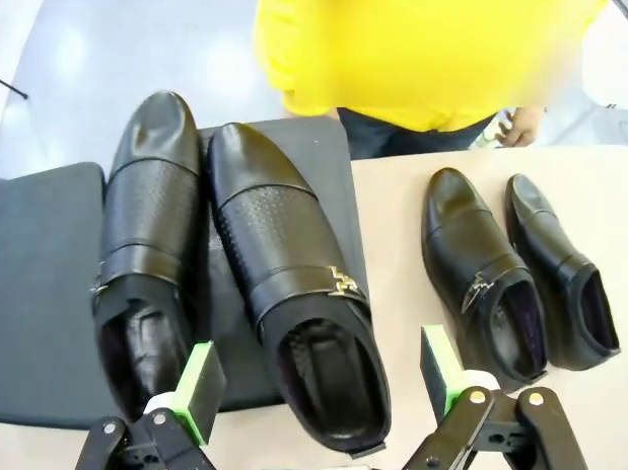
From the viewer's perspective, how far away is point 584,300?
34.9 cm

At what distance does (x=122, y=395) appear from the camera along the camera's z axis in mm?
216

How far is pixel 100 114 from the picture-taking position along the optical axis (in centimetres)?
142.8

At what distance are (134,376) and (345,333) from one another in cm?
15.6

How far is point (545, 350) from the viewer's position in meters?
0.313

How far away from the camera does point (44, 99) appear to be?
143.1 centimetres

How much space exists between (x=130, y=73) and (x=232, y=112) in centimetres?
60.3

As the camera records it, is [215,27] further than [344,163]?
Yes

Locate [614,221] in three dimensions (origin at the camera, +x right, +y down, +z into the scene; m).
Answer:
(0.511, -0.025, 0.478)

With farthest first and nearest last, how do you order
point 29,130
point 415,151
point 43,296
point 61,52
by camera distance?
point 61,52 > point 29,130 > point 415,151 > point 43,296

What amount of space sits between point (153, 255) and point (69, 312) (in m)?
0.144

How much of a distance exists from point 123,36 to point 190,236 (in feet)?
6.274

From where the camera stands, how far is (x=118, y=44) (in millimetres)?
1547

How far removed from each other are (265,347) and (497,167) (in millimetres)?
418

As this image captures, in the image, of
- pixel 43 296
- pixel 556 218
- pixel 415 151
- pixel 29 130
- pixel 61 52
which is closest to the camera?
pixel 43 296

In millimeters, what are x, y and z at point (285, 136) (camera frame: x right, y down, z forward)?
(-25, -86, 313)

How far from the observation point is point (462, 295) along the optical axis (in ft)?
1.194

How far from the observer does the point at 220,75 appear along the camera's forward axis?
60.01 inches

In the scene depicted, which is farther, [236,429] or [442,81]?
[442,81]

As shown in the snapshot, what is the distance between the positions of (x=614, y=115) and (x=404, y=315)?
2445 millimetres

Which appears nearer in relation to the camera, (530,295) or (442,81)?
(530,295)

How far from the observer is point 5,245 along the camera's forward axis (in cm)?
26.7

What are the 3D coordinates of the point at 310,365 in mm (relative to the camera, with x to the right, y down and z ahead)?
(-2, 83, 225)
